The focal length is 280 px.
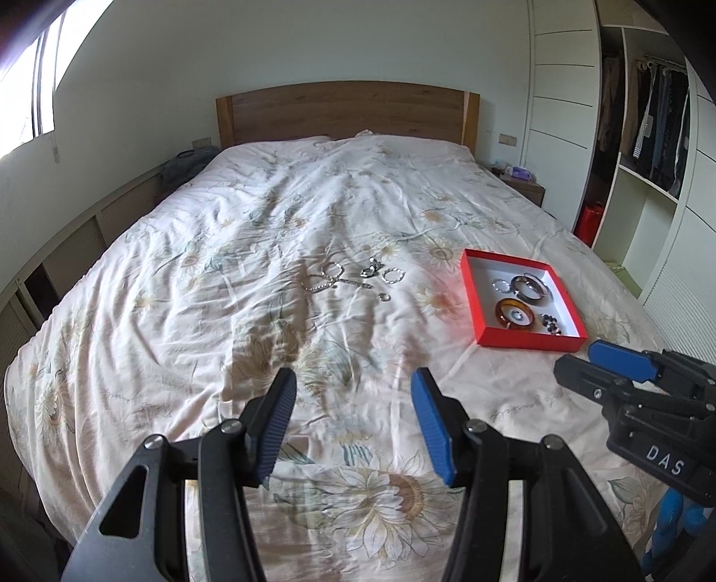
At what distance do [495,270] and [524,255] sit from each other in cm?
12.5

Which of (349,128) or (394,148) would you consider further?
(349,128)

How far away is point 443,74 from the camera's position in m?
1.364

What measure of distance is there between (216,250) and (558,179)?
2060mm

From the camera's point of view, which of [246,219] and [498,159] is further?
[498,159]

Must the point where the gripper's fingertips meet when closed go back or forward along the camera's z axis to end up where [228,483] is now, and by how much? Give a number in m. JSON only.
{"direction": "back", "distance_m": 0.078}

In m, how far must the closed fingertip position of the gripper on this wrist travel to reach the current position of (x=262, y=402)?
0.049

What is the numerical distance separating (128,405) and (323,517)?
0.961 feet

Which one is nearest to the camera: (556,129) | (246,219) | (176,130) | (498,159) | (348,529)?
(348,529)

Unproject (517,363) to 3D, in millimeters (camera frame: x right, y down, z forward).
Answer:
(236, 89, 340)

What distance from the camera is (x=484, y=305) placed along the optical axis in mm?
429

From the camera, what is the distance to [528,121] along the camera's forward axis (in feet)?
4.977

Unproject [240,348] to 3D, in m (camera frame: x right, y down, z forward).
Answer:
(-0.148, 0.061, 0.335)

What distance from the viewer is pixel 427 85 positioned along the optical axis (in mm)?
1407

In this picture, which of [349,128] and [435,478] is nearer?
[435,478]

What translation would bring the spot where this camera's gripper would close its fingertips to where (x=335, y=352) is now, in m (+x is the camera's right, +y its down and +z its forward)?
(-0.025, 0.033, 0.236)

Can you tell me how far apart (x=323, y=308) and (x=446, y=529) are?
13.82 inches

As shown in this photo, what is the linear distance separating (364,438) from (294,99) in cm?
196.4

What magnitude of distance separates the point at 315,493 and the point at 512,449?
0.725 feet

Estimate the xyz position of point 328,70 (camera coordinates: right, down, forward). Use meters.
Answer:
(-0.175, -1.543, 1.355)

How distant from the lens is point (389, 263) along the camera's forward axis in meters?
0.527

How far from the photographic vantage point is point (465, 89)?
142.8 cm

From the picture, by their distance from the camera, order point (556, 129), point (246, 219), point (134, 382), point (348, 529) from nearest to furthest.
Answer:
1. point (348, 529)
2. point (134, 382)
3. point (246, 219)
4. point (556, 129)

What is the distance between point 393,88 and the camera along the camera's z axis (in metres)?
1.433

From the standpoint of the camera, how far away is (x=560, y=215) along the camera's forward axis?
1439mm

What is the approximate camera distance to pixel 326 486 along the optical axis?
218mm

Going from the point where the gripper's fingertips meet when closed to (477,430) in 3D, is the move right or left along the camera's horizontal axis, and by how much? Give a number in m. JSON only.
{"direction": "right", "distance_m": 0.038}
